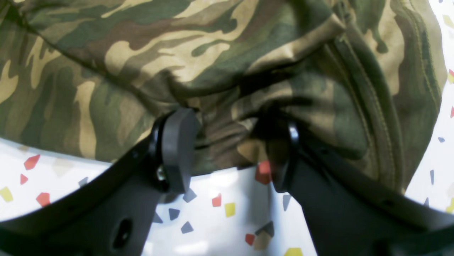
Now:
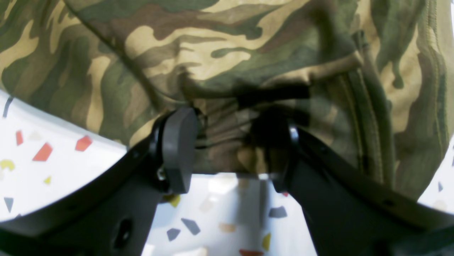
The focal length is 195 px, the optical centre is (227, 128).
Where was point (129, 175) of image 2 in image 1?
on the gripper
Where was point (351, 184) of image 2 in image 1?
on the gripper
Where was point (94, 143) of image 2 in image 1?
hidden
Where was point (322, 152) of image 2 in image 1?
on the gripper
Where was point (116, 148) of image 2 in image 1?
hidden
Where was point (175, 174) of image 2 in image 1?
on the gripper
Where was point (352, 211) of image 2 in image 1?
on the gripper
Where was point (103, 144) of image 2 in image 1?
hidden
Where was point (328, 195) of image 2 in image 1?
on the gripper
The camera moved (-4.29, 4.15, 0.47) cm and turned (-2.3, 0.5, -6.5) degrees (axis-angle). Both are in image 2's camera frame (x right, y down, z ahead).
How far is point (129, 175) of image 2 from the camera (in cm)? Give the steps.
In image 1: it moves with the camera, so can't triangulate
Estimated depth ≈ 6.7 cm
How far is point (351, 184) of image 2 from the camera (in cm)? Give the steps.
In image 1: it moves with the camera, so can't triangulate
Estimated depth ≈ 5.9 cm
